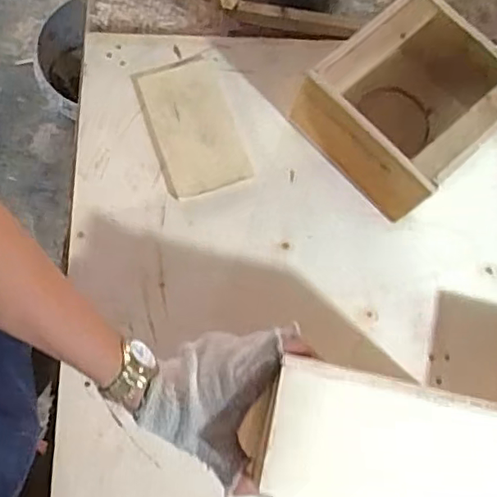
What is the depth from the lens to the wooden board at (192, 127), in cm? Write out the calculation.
Opposite edges: (171, 64), (214, 192)
Physical span across the view: about 15.6 cm
Span in the image = sqrt((214 - 171)^2 + (192 - 64)^2) = 135 px
Focal length: about 570 px
Distance = focal length * physical span / span in the image = 570 * 15.6 / 135 = 65.9 cm
